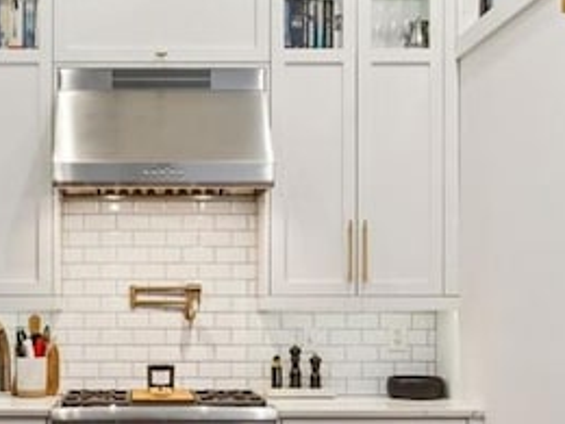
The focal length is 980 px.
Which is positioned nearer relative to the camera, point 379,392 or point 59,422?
point 59,422

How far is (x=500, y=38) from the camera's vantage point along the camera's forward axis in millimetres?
4140

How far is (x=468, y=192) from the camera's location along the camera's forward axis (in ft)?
14.9

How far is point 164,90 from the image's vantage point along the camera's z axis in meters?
4.38

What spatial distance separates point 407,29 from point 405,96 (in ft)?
1.04

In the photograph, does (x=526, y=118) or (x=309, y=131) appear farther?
(x=309, y=131)

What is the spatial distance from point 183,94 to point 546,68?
152cm

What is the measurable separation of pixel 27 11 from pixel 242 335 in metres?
1.83

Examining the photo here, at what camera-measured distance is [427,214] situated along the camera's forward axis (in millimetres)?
4605

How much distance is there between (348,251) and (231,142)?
0.74 metres

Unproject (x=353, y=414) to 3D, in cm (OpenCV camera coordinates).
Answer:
(30, 85, 417)

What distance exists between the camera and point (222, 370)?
4.76m

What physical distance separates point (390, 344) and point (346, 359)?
223 millimetres

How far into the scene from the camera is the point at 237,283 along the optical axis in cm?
478

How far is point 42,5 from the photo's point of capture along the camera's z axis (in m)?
4.42

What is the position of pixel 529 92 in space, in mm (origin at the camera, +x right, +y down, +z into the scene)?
(889, -430, 3839)

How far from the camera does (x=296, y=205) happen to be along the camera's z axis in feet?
14.9

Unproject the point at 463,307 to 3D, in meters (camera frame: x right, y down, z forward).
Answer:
(0.80, 0.44, 4.56)

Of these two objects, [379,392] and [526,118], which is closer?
[526,118]

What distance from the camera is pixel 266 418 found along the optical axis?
13.3ft

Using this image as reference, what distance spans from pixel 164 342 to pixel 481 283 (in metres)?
1.50
